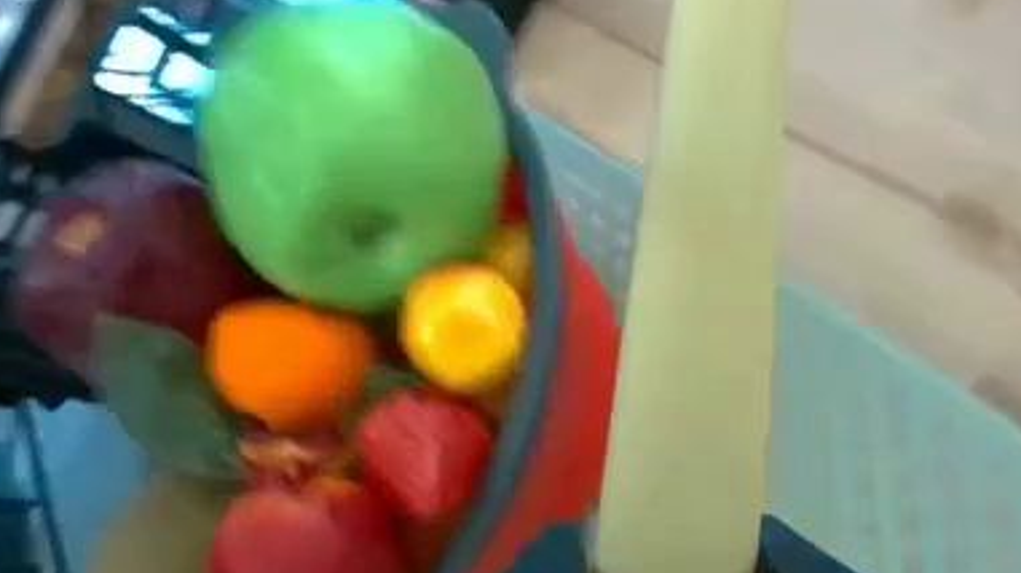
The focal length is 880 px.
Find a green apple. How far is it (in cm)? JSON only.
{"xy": [352, 140], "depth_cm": 19.6}
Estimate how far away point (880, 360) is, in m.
0.241
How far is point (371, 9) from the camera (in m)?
0.209
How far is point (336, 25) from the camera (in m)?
0.204
